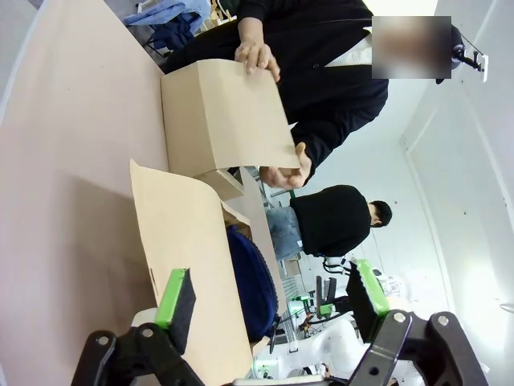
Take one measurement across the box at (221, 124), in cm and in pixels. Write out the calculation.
True span ≈ 28.6 cm
Opposite edges: (203, 60), (242, 193)
Span in pixels = √((242 − 203)² + (193 − 60)²) = 139 px
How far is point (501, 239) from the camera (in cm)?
231.3
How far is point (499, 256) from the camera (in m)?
2.359
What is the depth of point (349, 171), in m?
3.994
